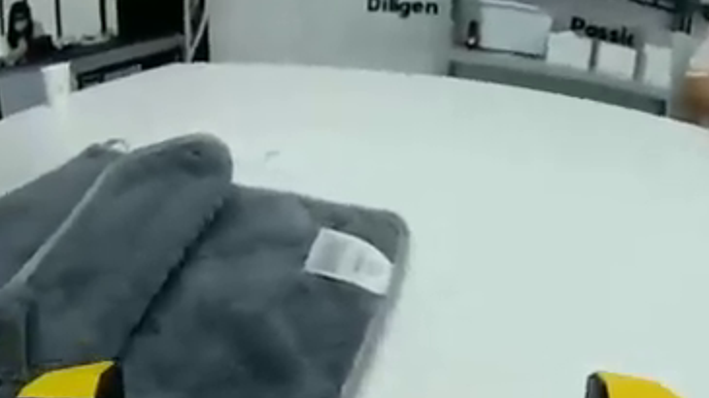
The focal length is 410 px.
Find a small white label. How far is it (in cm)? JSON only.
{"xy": [338, 257], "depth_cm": 24.5}
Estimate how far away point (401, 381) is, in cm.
17.2
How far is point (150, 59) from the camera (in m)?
2.478
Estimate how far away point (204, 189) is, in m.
0.290
